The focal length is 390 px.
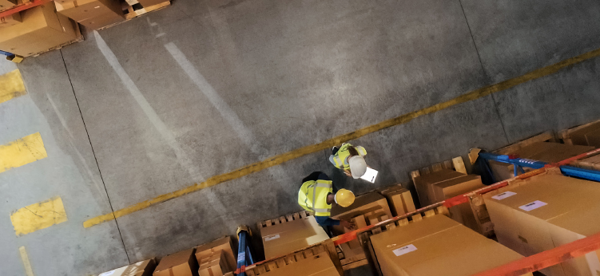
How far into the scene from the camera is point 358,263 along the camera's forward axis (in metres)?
4.91

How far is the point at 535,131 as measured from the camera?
21.7 feet

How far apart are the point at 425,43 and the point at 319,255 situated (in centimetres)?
410

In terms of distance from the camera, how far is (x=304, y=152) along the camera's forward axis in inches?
246

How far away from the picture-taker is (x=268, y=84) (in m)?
6.28

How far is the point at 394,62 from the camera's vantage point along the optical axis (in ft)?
21.1

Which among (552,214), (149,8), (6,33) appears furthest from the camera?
(149,8)

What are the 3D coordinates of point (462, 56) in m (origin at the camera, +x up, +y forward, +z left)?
(1.37, 6.54, -2.73)

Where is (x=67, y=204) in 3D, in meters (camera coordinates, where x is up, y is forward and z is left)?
(-1.07, 6.15, 3.73)

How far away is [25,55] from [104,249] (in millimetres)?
3317

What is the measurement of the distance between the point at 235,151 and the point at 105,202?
2241mm

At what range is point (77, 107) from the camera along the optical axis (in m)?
6.16

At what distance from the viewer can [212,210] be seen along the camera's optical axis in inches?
243

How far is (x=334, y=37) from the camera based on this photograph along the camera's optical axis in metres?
6.40

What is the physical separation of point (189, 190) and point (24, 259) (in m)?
2.86

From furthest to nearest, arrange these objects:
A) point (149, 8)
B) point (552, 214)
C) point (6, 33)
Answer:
point (149, 8), point (6, 33), point (552, 214)

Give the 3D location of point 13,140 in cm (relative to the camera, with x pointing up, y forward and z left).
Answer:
(-5, 614, 461)

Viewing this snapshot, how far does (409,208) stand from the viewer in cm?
538

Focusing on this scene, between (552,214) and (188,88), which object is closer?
(552,214)

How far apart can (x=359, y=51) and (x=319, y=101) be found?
1080 millimetres

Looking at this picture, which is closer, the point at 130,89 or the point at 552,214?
the point at 552,214

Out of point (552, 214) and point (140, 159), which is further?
point (140, 159)

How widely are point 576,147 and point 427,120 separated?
2037mm
